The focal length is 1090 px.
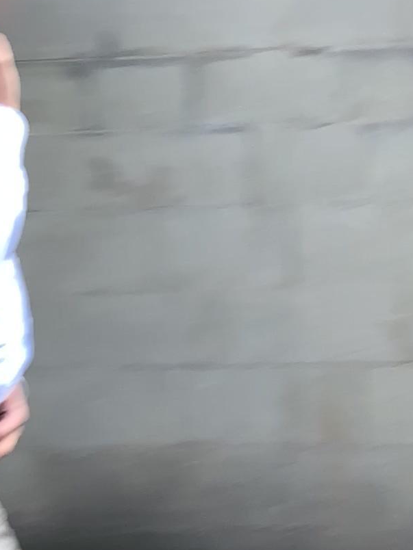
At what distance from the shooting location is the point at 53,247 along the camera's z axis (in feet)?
13.7

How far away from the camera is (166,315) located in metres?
4.06

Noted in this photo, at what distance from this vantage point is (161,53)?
4055 mm

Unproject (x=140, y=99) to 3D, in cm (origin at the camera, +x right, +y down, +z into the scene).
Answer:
(-24, -65, 408)

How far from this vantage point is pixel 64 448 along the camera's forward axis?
13.6ft

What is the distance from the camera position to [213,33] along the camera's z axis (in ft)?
13.2

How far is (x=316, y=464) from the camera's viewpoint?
3.94 m

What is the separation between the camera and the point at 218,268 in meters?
4.02

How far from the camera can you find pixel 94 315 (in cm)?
412

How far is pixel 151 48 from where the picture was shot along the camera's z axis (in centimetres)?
407
